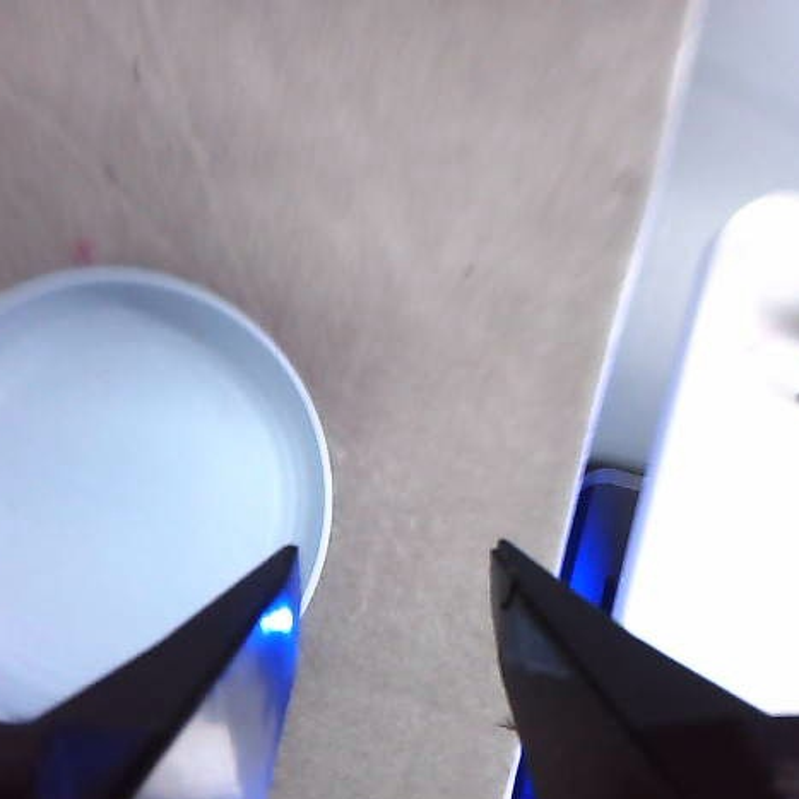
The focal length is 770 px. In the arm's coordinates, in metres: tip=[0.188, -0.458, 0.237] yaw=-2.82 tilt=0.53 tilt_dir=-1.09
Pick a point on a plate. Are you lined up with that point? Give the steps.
Plate: at (103, 445)
Spot straight below the gripper: (442, 552)
Error right in the picture ≈ -0.155 m
Error up in the picture ≈ 0.050 m
Picture right, in the arm's axes = (cos(yaw), sin(yaw)) = (cos(-2.82), sin(-2.82)) = (-0.949, -0.316)
Picture up, in the arm's axes = (-sin(yaw), cos(yaw)) = (0.316, -0.949)
Move = error right × picture right + error up × picture up = -0.155 × (-0.949, -0.316) + 0.050 × (0.316, -0.949) = (0.163, 0.002) m
Goal = tip + move = (0.188, -0.458) + (0.163, 0.002) = (0.351, -0.456) m
Distance to move = √(0.163² + 0.002²) = 0.163 m
Lined up (within 0.02 m)? 0.163 ≥ 0.02, so no
